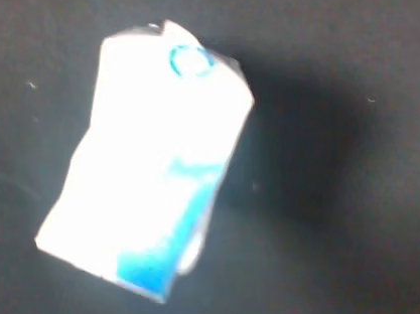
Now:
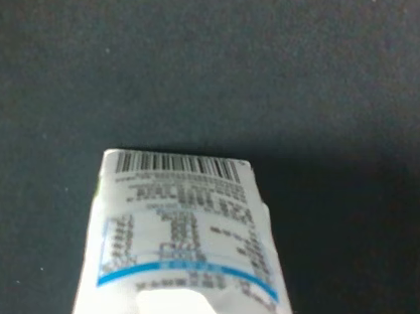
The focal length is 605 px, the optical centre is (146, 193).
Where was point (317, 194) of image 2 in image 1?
[289, 100]
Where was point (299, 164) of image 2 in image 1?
[282, 76]
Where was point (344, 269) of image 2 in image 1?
[295, 157]
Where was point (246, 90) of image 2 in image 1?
[259, 18]
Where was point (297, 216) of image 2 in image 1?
[272, 113]
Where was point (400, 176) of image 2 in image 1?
[343, 99]
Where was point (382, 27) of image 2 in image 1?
out of view
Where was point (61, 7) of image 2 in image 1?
out of view
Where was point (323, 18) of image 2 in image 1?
out of view
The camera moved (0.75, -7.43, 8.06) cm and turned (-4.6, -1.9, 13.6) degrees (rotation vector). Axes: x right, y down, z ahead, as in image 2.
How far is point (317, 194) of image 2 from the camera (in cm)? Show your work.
In image 1: (289, 100)
Lens distortion: small
Without the rotation = (289, 100) rotated by (4.6, 1.9, -13.6) degrees = (280, 15)
Disparity in y = 15 - 194 = -179 px
Pixels from centre = 15 - 193 = -178 px
Depth = (focal length * move down - pixels from centre * move ahead) / disparity = (605 * (-7.43) - (-178) * 8.06) / (-179) = (-4495.15 - (-1434.68)) / (-179) = -3060.47 / (-179) = 17.1 cm
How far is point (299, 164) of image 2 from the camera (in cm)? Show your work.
In image 1: (282, 76)
Lens distortion: small
Without the rotation = (282, 76) rotated by (4.6, 1.9, -13.6) degrees = (268, -8)
Disparity in y = -8 - 164 = -172 px
Pixels from centre = -8 - 193 = -201 px
Depth = (focal length * move down - pixels from centre * move ahead) / disparity = (605 * (-7.43) - (-201) * 8.06) / (-172) = (-4495.15 - (-1620.06)) / (-172) = -2875.09 / (-172) = 16.7 cm
